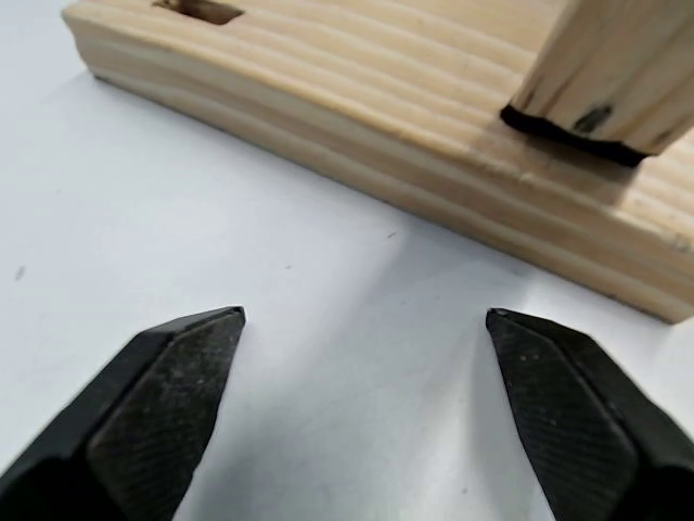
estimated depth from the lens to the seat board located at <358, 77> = 0.107 meters
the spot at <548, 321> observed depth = 0.074 meters
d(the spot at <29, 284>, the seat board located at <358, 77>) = 0.125 meters
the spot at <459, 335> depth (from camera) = 0.100 meters
